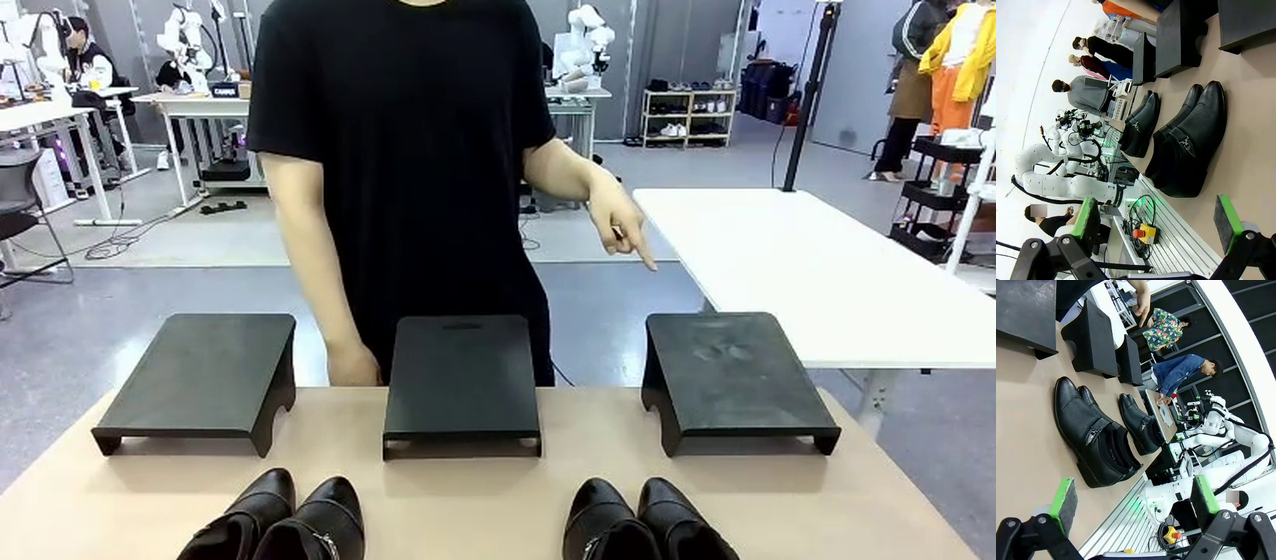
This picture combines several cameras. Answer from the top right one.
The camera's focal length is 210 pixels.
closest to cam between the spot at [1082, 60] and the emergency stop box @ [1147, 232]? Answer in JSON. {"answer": "emergency stop box @ [1147, 232]"}
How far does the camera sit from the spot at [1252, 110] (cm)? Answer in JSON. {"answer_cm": 34.8}
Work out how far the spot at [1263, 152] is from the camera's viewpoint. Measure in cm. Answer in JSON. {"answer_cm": 30.4}
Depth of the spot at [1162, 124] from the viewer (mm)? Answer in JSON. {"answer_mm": 757}
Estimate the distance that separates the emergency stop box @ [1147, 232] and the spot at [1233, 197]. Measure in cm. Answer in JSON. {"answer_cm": 57.1}
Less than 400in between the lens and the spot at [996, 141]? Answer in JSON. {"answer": true}
